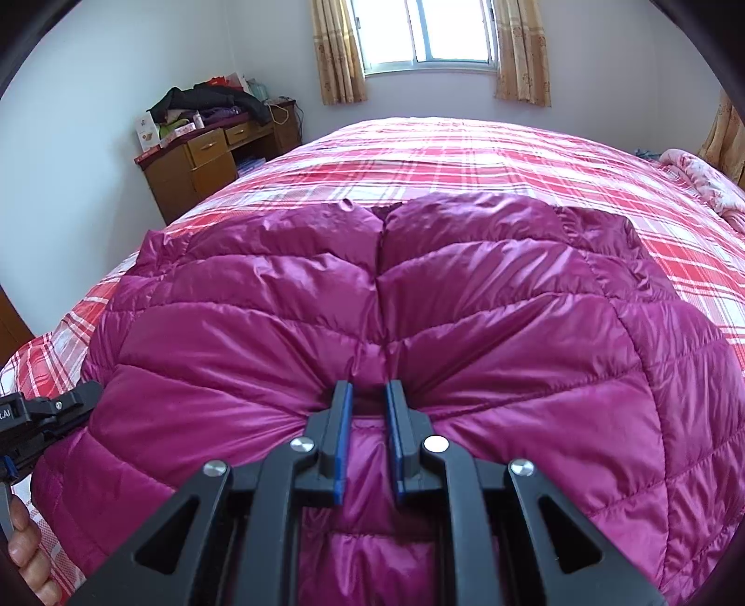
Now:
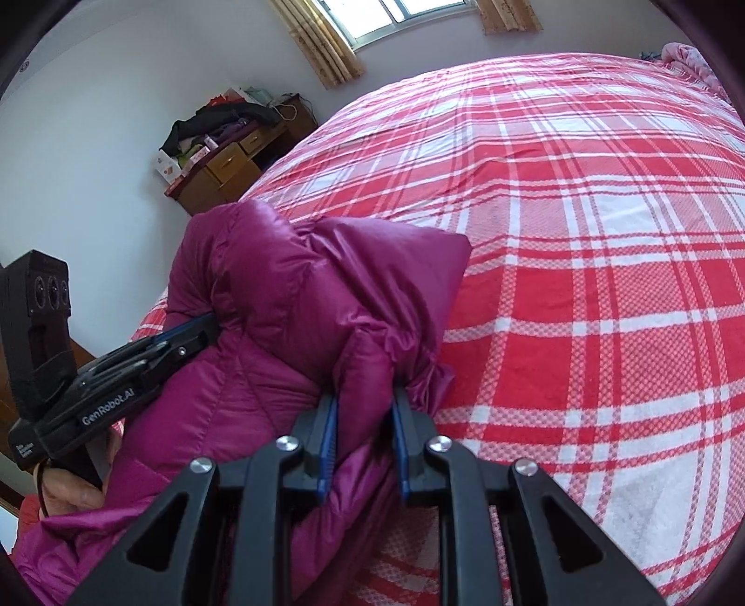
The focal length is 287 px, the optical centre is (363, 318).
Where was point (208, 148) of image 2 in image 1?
[195, 125]
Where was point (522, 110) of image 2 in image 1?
[566, 188]
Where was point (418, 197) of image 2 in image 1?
hidden
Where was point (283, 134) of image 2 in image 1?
[267, 135]
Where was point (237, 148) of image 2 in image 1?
[221, 135]
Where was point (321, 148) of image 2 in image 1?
[343, 157]
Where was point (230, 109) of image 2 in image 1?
[227, 94]
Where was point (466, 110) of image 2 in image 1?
[516, 171]
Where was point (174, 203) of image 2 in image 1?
[140, 173]
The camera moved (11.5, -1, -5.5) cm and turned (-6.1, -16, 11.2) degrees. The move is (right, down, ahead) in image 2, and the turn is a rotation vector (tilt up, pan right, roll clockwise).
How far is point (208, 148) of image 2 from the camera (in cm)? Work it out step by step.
In image 1: (195, 125)
Lens distortion: too large to triangulate
Depth ≈ 131.1 cm
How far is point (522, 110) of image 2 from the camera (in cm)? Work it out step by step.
In image 1: (566, 188)
Lens distortion: too large to triangulate
Depth ≈ 24.7 cm
